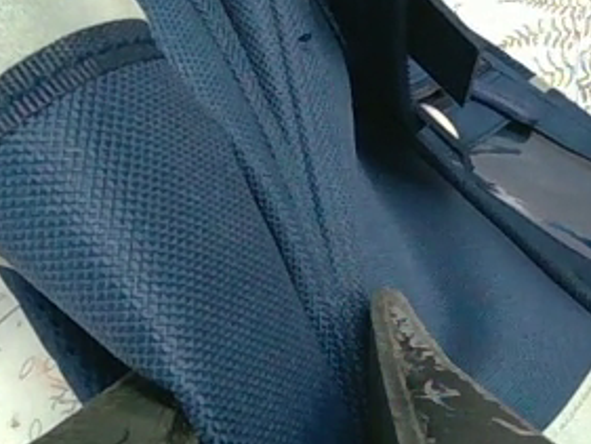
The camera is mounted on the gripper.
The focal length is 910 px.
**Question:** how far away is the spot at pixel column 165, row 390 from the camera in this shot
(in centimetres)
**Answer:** 9.8 cm

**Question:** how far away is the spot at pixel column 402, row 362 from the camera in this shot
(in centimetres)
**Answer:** 10.7 cm

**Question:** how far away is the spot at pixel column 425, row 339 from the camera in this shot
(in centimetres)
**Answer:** 11.7 cm

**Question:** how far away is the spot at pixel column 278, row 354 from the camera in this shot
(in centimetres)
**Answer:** 10.5 cm

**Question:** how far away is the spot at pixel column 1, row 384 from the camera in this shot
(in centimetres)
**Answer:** 41.8 cm

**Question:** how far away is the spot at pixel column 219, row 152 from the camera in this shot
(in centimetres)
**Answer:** 10.7 cm

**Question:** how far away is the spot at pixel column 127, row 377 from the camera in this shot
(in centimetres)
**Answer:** 10.4 cm

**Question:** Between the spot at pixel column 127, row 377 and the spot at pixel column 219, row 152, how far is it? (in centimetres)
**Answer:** 2.8 cm

